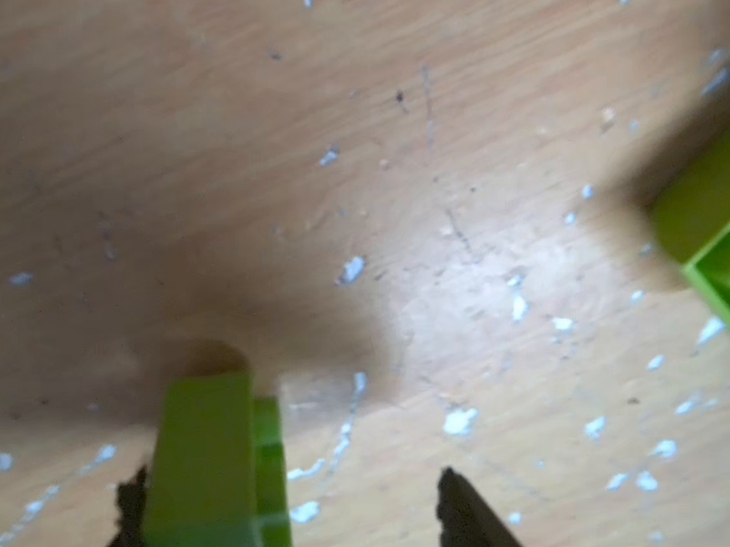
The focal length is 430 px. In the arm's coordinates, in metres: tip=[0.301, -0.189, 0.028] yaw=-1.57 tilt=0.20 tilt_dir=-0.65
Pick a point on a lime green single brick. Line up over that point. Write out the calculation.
Lime green single brick: at (205, 496)
Spot straight below the gripper: (294, 434)
Offset right in the image: about -0.019 m
Offset up in the image: about 0.017 m, ignoring height (the point only appears below the landing spot because of the viewpoint)
Image right, in the arm's axes = (cos(yaw), sin(yaw)) = (cos(-1.57), sin(-1.57)) = (0.001, -1.000)
Image up, in the arm's axes = (-sin(yaw), cos(yaw)) = (1.000, 0.001)
Move = offset right * image right + offset up * image up = -0.019 * (0.001, -1.000) + 0.017 * (1.000, 0.001) = (0.017, 0.019) m
Goal = tip + move = (0.301, -0.189) + (0.017, 0.019) = (0.318, -0.170) m
Length of the move = sqrt(0.017^2 + 0.019^2) = 0.025 m
Lined up already (within 0.02 m)? 0.025 >= 0.02, so no
